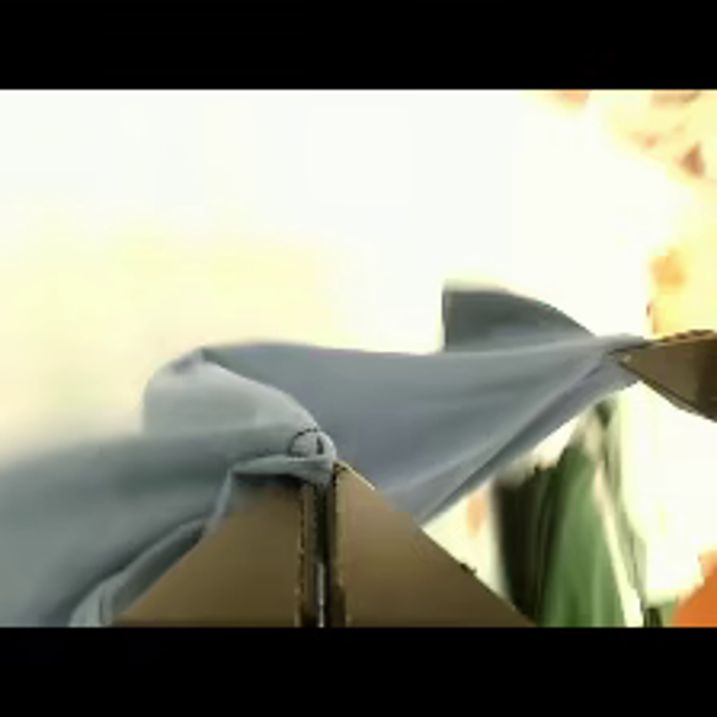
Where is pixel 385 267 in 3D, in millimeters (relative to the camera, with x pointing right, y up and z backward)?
(48, 98, -723)

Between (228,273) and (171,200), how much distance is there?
0.226ft

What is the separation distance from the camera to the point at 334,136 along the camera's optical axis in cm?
67.4

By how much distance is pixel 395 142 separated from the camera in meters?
0.758

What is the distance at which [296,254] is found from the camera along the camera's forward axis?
0.624 m

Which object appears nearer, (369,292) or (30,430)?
(30,430)

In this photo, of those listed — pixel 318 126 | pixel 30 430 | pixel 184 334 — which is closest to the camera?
pixel 30 430

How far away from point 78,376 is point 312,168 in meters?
0.292

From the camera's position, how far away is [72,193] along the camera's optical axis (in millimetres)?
456

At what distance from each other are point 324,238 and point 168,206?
6.87 inches

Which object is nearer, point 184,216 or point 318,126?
point 184,216

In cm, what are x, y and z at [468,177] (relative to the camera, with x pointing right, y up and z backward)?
(15.5, 22.2, -88.3)

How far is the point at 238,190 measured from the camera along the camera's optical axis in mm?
573

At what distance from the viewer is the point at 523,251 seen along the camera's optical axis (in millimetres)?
970

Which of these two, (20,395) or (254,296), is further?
(254,296)

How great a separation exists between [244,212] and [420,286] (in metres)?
0.246

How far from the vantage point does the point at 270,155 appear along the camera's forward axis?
0.606m

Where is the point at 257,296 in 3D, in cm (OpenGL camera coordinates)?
(-5.8, 5.7, -58.2)

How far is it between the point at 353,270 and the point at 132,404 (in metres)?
0.275

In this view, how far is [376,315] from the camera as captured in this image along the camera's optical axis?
70.1 cm

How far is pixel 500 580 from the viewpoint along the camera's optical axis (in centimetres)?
72.2

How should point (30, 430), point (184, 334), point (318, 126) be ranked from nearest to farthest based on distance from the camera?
point (30, 430) → point (184, 334) → point (318, 126)

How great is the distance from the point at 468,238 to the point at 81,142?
49.9cm
